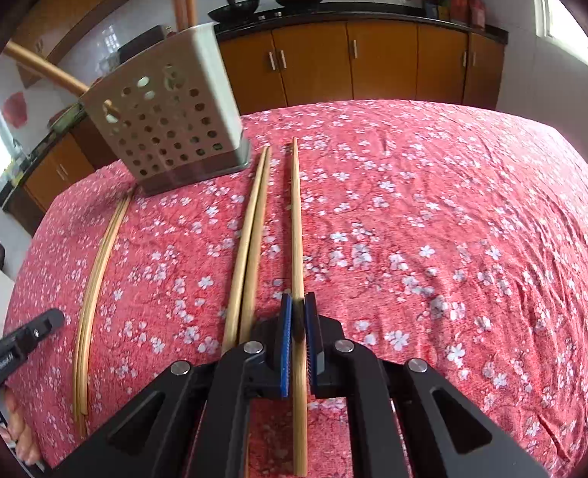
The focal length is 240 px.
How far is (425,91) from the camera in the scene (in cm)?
108.3

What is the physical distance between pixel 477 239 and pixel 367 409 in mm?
145

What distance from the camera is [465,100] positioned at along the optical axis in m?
1.070

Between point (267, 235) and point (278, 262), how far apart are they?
2.4 cm

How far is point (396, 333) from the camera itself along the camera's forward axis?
0.359 ft

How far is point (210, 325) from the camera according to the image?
13.0 cm

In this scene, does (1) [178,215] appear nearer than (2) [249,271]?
No

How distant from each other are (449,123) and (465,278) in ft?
0.729

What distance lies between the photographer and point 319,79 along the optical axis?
1.067 meters

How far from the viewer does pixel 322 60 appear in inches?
38.37

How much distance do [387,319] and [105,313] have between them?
21.3cm

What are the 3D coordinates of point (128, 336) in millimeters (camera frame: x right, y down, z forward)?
(-122, 71, 132)

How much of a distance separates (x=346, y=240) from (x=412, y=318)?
0.064 meters

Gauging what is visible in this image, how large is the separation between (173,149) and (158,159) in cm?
2.2

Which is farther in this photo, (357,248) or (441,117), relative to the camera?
(441,117)

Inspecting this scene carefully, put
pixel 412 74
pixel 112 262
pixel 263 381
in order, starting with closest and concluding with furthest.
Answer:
pixel 263 381 → pixel 112 262 → pixel 412 74

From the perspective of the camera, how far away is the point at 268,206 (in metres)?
0.181

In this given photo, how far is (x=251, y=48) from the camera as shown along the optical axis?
0.895 m

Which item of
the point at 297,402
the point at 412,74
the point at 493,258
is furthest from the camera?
the point at 412,74

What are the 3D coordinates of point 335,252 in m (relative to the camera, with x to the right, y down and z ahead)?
(0.026, 0.008, 0.146)

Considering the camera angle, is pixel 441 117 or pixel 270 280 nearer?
pixel 270 280

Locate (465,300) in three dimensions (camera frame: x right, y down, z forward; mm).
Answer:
(101, 36, 110)

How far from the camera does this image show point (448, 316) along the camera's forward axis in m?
0.105
